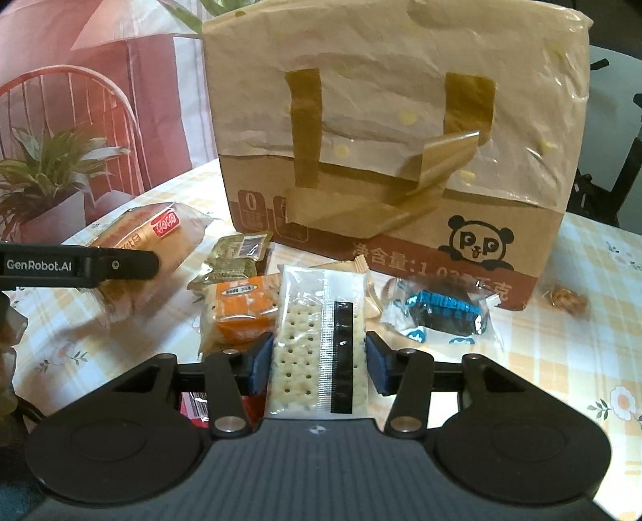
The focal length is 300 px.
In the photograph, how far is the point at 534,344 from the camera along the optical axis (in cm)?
16.1

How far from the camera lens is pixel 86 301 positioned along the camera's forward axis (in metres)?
0.234

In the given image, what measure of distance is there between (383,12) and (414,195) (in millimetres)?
118

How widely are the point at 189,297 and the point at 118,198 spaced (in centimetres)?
39.5

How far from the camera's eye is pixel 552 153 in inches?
4.77

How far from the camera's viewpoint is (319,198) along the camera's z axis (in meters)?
0.187

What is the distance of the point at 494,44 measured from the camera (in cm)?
10.5

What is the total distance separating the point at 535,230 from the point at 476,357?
0.121 meters

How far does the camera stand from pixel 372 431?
5.4 centimetres

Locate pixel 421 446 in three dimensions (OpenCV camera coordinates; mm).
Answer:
(20, 36, 49)

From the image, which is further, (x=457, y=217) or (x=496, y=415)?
(x=457, y=217)

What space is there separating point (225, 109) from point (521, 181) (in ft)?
0.766

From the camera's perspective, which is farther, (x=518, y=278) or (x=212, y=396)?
(x=518, y=278)

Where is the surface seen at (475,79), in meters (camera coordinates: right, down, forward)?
(0.086, -0.101, 0.124)

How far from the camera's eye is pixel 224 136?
246mm

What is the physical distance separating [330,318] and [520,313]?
15.5 centimetres

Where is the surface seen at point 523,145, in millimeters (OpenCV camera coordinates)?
(116, -67, 129)

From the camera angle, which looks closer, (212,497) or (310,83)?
(212,497)

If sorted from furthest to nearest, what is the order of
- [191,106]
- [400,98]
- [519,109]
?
[191,106], [400,98], [519,109]

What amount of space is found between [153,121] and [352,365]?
588 mm

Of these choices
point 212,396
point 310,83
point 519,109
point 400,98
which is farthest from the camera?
point 310,83

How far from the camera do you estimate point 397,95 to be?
153 mm

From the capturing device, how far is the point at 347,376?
4.46 inches
